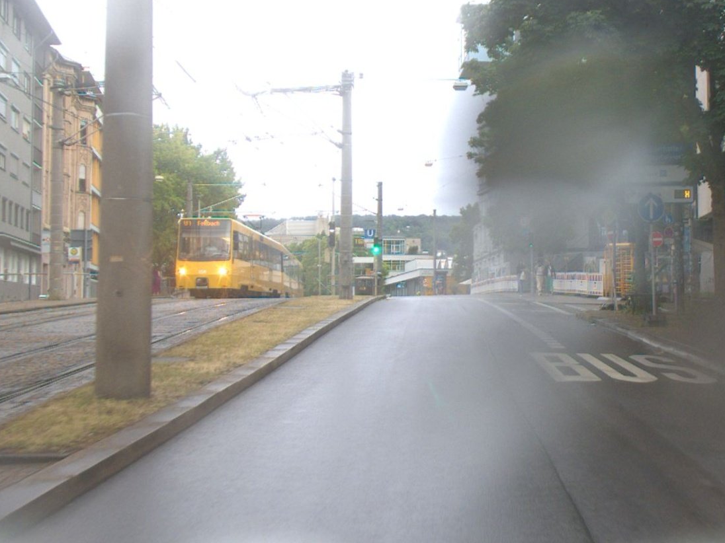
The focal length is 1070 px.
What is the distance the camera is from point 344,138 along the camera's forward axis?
37831 millimetres

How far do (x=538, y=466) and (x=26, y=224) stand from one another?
65664 mm

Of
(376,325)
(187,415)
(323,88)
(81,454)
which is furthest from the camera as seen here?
(323,88)

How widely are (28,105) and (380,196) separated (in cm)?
2320

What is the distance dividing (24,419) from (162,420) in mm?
1026

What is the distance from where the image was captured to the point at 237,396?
11.2 m

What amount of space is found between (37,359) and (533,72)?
1018cm

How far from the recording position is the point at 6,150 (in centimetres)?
6269

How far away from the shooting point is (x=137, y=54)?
10355 mm

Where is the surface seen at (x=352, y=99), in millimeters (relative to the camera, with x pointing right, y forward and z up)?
(-344, 37943, 5824)

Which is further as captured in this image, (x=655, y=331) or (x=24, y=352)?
(x=655, y=331)

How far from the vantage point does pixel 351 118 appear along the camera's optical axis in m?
37.9

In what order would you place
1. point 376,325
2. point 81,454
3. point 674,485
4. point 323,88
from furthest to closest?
point 323,88
point 674,485
point 376,325
point 81,454

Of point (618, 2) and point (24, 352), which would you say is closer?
point (24, 352)

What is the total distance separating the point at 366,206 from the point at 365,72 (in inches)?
1080

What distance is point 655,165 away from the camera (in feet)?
86.6

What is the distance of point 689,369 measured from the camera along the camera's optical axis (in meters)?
13.7

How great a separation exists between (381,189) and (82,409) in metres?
56.8

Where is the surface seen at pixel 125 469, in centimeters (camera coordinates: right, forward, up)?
(-158, 732, -126)

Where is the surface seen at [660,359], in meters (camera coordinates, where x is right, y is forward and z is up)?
(4.31, 15.18, -1.21)

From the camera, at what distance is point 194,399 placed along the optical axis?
9.87 m

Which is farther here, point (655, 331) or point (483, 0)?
point (483, 0)

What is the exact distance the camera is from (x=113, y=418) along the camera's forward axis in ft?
28.4
